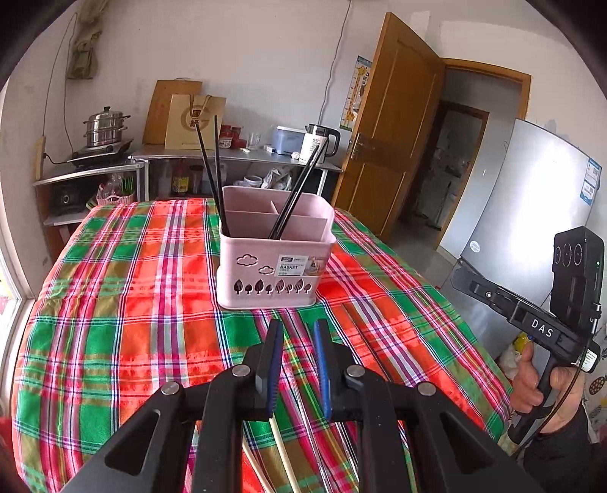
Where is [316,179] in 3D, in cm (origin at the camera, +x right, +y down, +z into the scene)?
(10.3, -54.7, 141.2)

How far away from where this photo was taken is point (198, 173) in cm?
130.8

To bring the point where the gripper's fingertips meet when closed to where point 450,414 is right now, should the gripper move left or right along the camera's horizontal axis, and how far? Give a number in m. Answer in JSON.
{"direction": "right", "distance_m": 0.048}

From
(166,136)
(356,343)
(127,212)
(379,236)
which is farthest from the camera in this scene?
(379,236)

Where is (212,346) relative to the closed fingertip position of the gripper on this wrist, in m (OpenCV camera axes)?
(-0.104, 0.060, 0.118)

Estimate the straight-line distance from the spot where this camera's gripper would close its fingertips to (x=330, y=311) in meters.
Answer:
0.222

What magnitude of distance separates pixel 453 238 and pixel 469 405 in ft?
9.443

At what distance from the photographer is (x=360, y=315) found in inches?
13.82

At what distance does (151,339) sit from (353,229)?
1.806 ft

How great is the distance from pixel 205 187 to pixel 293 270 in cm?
135.0

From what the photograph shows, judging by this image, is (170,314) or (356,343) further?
(356,343)

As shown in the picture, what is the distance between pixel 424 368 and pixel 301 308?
0.688ft

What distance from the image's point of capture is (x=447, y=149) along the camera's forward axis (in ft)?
9.323

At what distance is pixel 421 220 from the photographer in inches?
136.52

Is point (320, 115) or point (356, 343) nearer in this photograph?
point (356, 343)

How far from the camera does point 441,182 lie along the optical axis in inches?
125.96

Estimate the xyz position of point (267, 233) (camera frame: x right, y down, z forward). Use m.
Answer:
(-0.044, -0.042, 0.305)

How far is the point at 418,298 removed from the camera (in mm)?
425

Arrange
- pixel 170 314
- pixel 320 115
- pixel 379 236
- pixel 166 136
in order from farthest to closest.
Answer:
pixel 379 236 → pixel 320 115 → pixel 166 136 → pixel 170 314

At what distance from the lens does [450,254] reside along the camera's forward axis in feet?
8.326

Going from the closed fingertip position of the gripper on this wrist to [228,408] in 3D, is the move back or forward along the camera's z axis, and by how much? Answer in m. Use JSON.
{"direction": "back", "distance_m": 0.072}

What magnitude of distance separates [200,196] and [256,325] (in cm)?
137.3

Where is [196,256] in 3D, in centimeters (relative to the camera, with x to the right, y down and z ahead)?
(-17.7, -1.5, 36.9)

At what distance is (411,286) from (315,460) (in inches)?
15.21

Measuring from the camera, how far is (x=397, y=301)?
0.400m

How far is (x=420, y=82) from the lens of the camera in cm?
114.6

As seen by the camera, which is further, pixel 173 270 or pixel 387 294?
pixel 387 294
